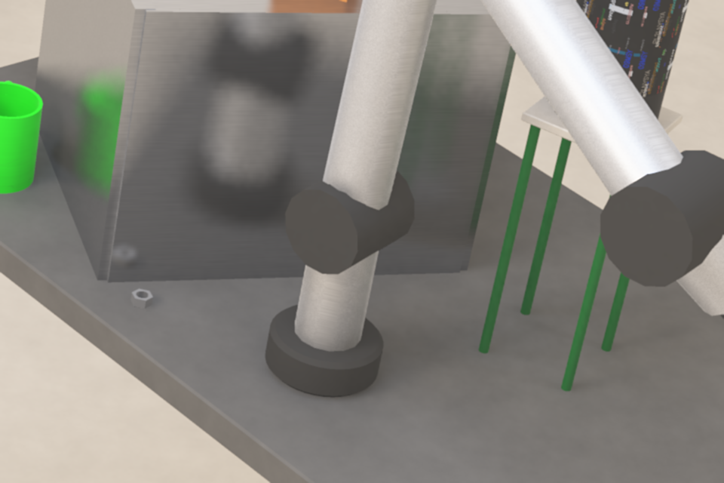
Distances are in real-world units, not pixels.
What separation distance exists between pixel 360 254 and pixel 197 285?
235 millimetres

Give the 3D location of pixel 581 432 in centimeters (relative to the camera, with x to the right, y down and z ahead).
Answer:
(18.3, 15.9, 221.3)

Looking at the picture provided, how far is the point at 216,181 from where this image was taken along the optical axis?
2.26 m

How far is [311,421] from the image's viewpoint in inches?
85.09

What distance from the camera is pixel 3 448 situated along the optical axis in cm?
338.9

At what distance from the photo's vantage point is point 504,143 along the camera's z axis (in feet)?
14.12

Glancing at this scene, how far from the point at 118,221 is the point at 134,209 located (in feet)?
0.06

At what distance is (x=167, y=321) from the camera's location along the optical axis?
224.9 cm

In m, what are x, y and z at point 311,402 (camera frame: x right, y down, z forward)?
(-0.041, 0.132, 2.184)

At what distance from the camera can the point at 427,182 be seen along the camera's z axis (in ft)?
7.64

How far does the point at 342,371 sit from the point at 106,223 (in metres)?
0.25

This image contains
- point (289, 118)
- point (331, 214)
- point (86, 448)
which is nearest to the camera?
point (331, 214)

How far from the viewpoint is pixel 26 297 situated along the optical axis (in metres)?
3.69

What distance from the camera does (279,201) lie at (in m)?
2.29

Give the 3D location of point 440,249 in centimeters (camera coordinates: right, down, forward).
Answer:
(7.0, 0.7, 237.4)

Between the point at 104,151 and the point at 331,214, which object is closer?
the point at 331,214

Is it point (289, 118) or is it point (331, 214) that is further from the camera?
point (289, 118)

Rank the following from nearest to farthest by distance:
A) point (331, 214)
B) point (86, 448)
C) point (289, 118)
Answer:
point (331, 214)
point (289, 118)
point (86, 448)

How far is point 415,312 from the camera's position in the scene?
232.7 cm

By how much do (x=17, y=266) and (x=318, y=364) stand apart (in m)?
0.30

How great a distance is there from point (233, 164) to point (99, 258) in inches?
5.60

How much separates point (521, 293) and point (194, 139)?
13.69 inches

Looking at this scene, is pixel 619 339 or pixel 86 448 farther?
pixel 86 448
